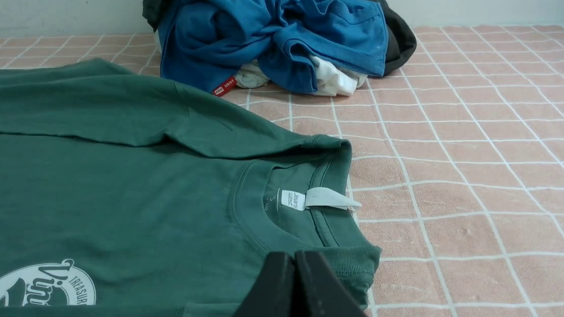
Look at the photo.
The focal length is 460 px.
which one is more distant the point at [467, 162] or the collar at [300, 213]
Answer:
point at [467, 162]
the point at [151, 258] or the point at [289, 159] nearer to camera
Answer:
point at [151, 258]
How much more remote from the camera is the point at [480, 124] than the point at [529, 277]? Measure in inches. Just the number.
Answer:
6.3
Does the camera see the point at [42, 10] from a shorter distance than the point at [108, 155]? True or false?
Answer:
false
Distance, the point at [42, 10] to the collar at [300, 213]? Measure in inches. Just the number.
Answer:
23.9
Estimate the distance that separates the point at [151, 258] and the point at [289, 159]. Measure in inches. Just the number.
Answer:
6.0
